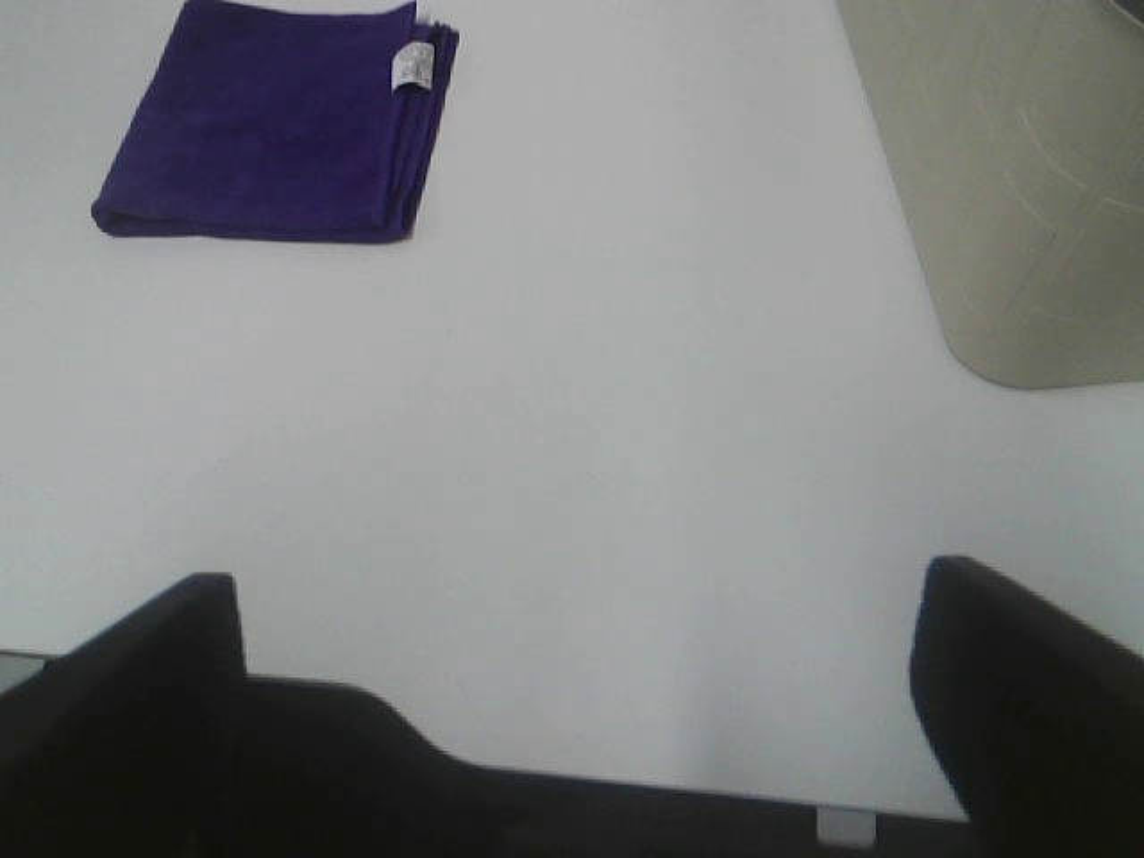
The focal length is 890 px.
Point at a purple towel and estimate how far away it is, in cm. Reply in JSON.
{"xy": [272, 129], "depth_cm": 48.5}
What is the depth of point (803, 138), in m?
0.471
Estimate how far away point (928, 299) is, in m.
0.421
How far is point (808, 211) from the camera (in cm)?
44.9
